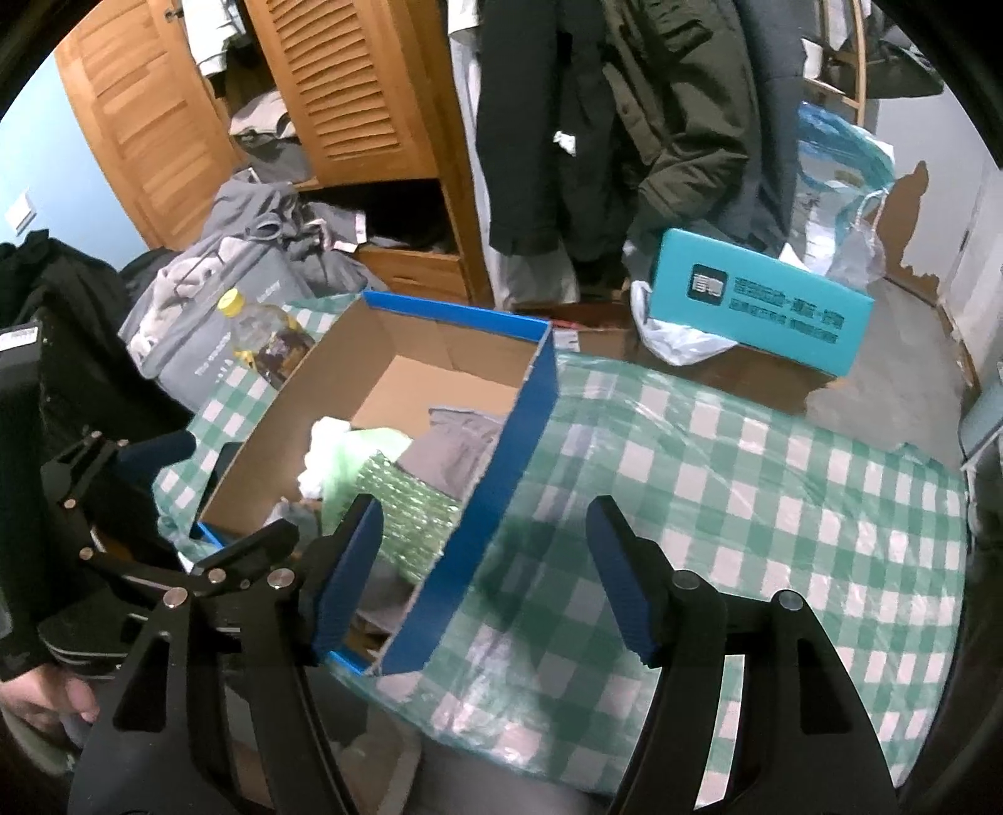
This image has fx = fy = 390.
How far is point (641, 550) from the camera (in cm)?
8.5
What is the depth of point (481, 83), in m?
0.44
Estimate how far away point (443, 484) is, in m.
0.31
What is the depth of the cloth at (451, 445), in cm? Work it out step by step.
Actual span: about 7.7 cm
Endpoints: (429, 485), (472, 410)
Span in pixels = sqrt((472 - 429)^2 + (485 - 410)^2) = 86 px
Depth = focal length * actual span / span in pixels = 390 * 7.7 / 86 = 34.9 cm
